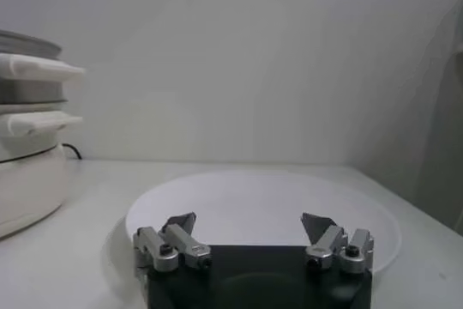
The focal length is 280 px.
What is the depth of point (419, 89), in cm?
64.5
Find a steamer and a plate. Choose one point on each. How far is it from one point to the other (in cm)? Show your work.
Steamer: at (9, 166), depth ≈ 30.5 cm
Plate: at (259, 203), depth ≈ 42.8 cm
Offset across the image ≈ 29.0 cm
Depth offset = 42.8 - 30.5 = 12.3 cm
Straight-line distance = √(offset across the image² + depth offset²) = √(29.0² + 12.3²) = 31.5 cm
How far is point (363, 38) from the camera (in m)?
0.614
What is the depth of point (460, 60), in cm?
63.2
